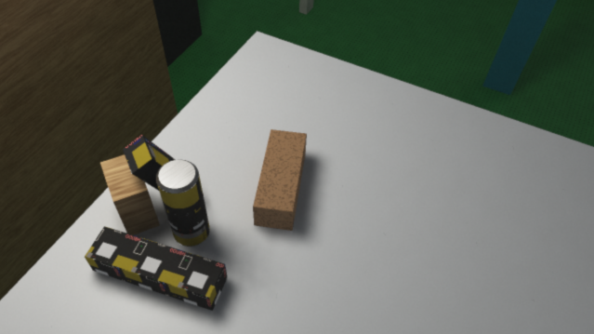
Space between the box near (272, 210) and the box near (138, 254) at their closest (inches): 4
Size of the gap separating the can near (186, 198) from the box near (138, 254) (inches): 1
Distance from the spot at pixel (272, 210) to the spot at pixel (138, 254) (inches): 7
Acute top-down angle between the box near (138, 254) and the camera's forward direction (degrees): 74
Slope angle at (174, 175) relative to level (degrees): 0
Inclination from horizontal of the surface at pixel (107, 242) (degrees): 0
